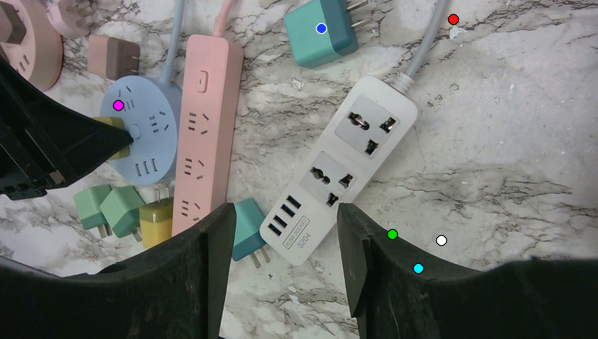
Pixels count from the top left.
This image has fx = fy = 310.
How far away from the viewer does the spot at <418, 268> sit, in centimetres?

It's about 7.1 cm away.

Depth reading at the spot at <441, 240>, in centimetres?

23.6 cm or so.

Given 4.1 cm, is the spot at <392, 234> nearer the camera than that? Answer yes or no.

No.

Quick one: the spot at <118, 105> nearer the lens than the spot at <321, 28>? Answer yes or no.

No.

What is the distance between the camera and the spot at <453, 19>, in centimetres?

Close to 20.9 cm.

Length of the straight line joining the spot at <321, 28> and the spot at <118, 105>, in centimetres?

Roughly 22.0 cm.

